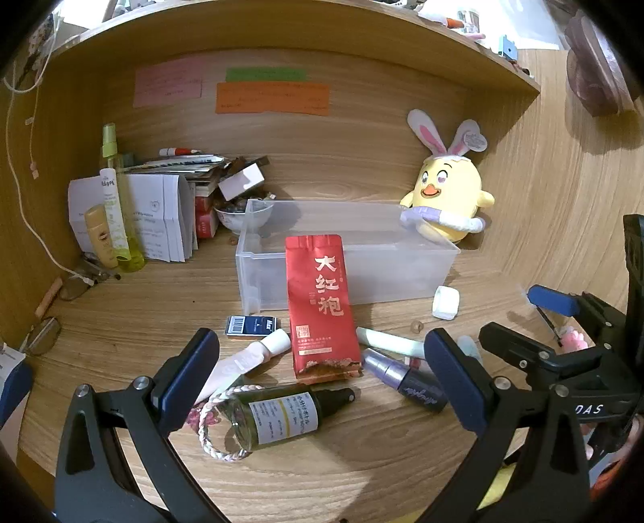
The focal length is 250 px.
If you set aside whichever of the dark green bottle at pixel (x=265, y=416) and the red packet at pixel (x=323, y=329) is farther from the camera, is the dark green bottle at pixel (x=265, y=416) what remains?
Answer:
yes
If you crop this photo a little at a time from the bottom edge, which of the dark green bottle at pixel (x=265, y=416) or the red packet at pixel (x=323, y=329) gets cut off first?
Answer:
the dark green bottle
